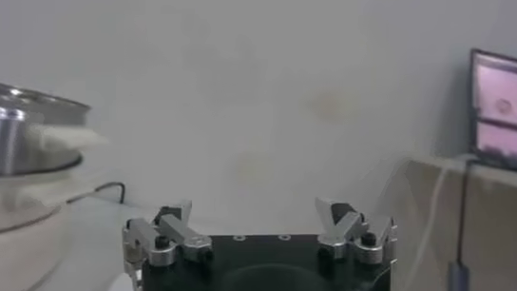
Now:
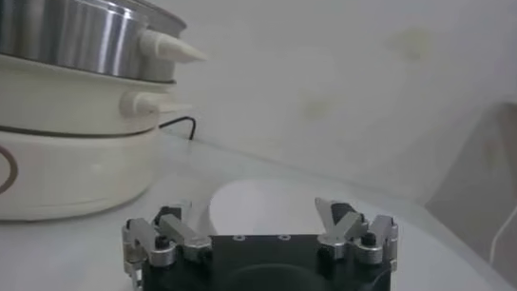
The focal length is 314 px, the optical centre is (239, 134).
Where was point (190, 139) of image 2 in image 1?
[121, 203]
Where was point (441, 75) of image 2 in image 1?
[352, 136]
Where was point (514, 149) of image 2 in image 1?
[420, 201]
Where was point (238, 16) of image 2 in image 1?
[166, 83]
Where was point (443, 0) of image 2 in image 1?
[347, 71]
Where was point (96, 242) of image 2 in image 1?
out of view
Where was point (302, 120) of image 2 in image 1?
[230, 180]
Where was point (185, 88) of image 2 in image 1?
[115, 152]
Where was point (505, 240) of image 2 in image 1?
[420, 286]
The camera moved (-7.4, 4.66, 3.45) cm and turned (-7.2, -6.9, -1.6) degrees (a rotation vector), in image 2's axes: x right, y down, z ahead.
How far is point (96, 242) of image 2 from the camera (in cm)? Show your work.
Same point in image 1: out of view, so can't triangulate
Estimated depth ≈ 29.2 cm
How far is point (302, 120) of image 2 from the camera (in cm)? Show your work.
Same point in image 1: (230, 180)
Lens distortion: small
Without the rotation = (230, 180) rotated by (7.2, 6.9, 1.6) degrees = (267, 141)
Disparity in x = 267 - 302 = -35 px
Pixels from centre = 267 - 239 = 28 px
Depth = (focal length · move right - pixels from centre · move ahead) / disparity = (314 · (-7.4) - 28 · 3.45) / (-35) = (-2323.6 - 96.6) / (-35) = -2420.2 / (-35) = 69.1 cm
